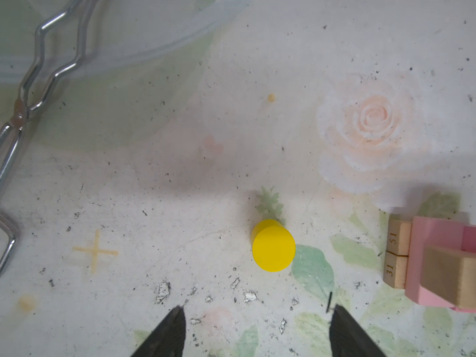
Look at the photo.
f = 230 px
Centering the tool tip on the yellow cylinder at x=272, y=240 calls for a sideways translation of 0.011 m to the right.
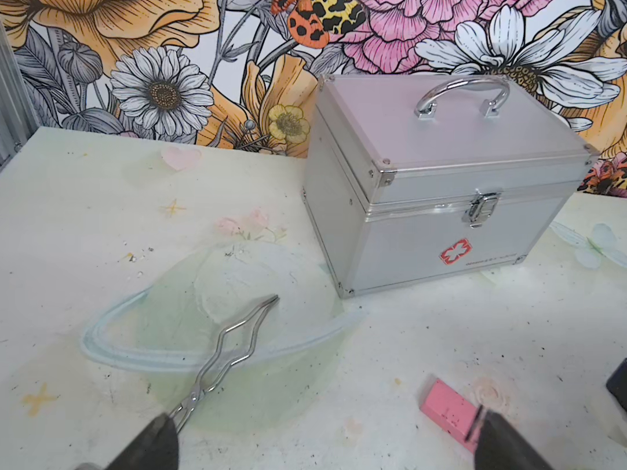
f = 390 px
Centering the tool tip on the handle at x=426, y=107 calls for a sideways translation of 0.097 m to the right.
